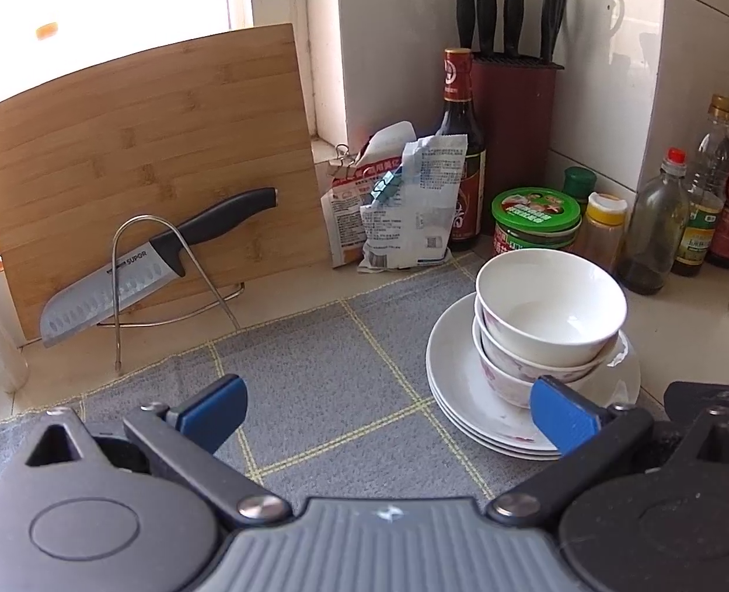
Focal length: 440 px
* **closest between the spot at pixel column 367, row 294 and the knife located at column 156, row 258:** knife located at column 156, row 258
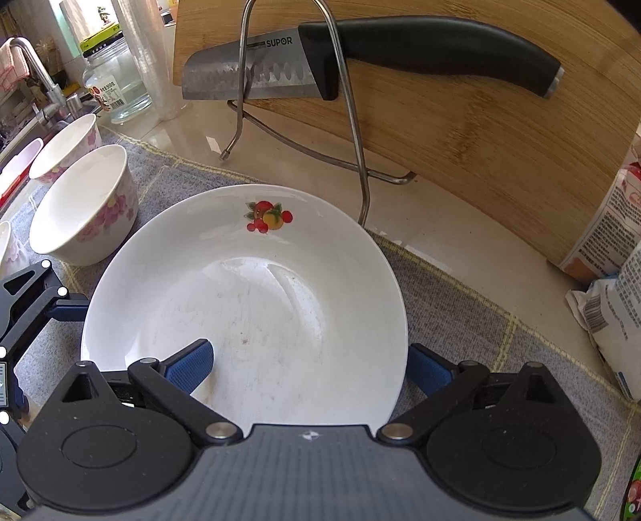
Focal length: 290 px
* **closest between the white flowered bowl located at column 84, row 209 and the spot at pixel column 374, row 354:** spot at pixel column 374, row 354
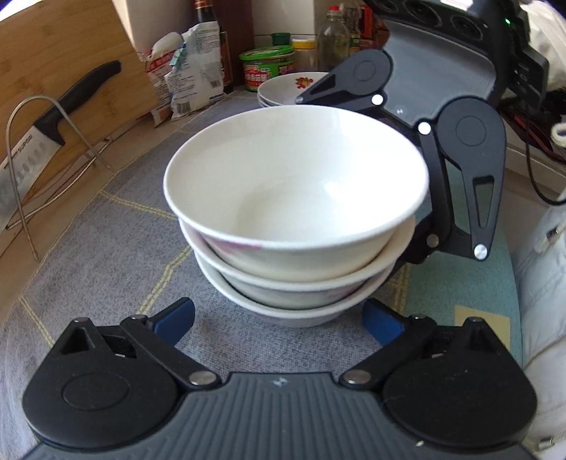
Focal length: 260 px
* **closest between the grey checked mat located at column 123, row 247 and the green-lidded tub located at column 268, row 67:** grey checked mat
